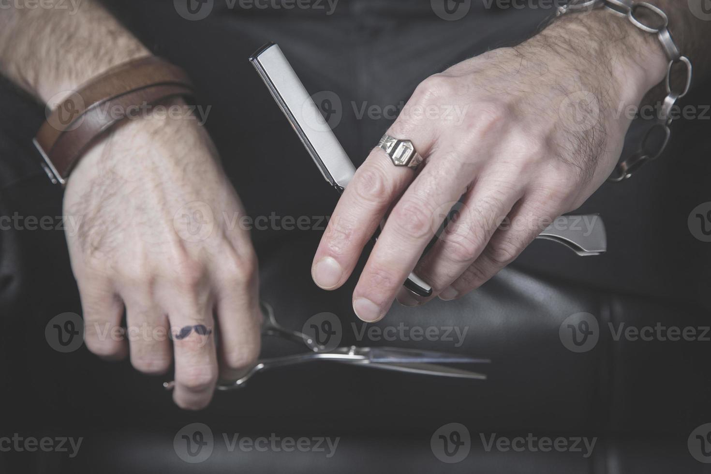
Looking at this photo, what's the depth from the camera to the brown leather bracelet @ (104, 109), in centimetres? 33.1 centimetres
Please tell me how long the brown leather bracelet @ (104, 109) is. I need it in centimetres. 7.0 centimetres
